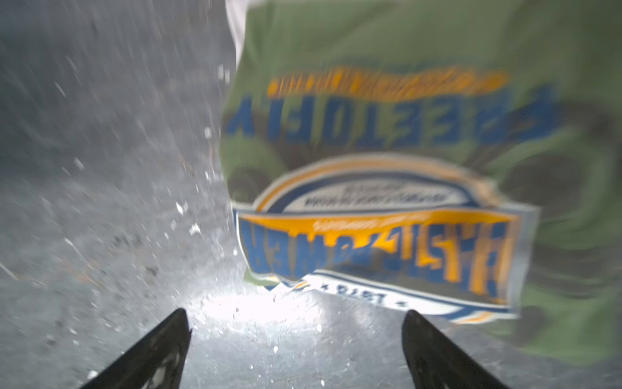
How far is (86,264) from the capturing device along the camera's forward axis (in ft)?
0.744

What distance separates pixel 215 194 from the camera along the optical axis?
21.2cm

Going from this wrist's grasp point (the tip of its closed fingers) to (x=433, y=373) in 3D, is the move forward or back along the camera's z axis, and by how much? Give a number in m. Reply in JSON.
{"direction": "back", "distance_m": 0.020}

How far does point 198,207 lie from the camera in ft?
0.704

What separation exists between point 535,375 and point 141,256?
40.6cm

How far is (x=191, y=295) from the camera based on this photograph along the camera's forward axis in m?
0.223

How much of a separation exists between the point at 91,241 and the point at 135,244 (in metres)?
0.048

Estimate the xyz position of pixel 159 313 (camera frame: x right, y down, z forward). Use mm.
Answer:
(-144, 116, 227)

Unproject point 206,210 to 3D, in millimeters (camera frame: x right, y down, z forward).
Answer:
(-91, 15, 214)

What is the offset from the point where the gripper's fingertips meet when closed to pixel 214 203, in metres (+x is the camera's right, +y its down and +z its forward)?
(-0.081, -0.043, 0.119)

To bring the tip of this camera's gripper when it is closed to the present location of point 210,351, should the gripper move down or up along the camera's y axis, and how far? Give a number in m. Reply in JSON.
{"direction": "down", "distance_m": 0.103}

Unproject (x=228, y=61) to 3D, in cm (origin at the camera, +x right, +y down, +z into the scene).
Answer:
(-6.4, -11.5, 20.0)

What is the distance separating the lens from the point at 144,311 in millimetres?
228

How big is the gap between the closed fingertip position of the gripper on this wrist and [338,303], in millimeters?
138

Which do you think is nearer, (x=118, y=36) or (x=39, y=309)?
(x=118, y=36)

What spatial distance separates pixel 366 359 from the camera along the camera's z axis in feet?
0.722

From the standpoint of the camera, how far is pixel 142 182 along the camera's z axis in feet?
0.706

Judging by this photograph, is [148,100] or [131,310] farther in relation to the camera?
[131,310]

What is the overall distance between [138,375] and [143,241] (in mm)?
192

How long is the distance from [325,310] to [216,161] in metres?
0.174

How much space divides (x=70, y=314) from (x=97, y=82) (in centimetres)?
22.9

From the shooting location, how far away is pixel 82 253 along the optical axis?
0.741ft

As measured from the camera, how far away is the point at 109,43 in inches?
8.05

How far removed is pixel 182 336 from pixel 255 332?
0.514 ft
